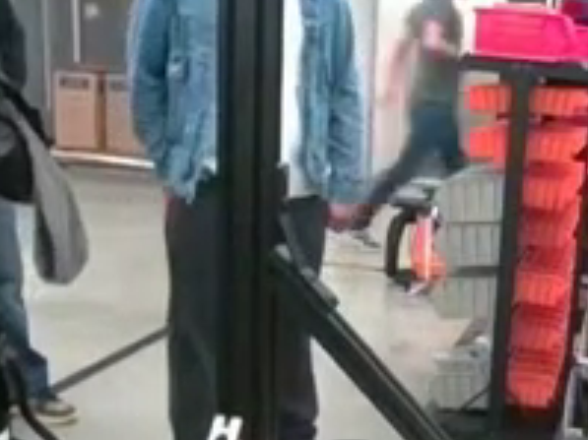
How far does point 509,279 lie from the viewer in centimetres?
268.6

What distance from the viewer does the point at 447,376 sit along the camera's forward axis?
2.888 meters

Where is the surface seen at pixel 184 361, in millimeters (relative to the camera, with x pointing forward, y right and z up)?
(2543, -265, -367)

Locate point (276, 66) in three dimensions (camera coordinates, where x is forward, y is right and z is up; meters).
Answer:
(0.680, -0.007, 0.103)

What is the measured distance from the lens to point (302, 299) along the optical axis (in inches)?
27.18

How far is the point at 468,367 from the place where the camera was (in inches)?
112.69

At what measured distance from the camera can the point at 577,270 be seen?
2.533 m

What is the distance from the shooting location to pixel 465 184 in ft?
9.248

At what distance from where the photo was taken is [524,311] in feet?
8.816

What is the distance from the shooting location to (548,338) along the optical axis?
2.641 m

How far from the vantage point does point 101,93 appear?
535.8 centimetres
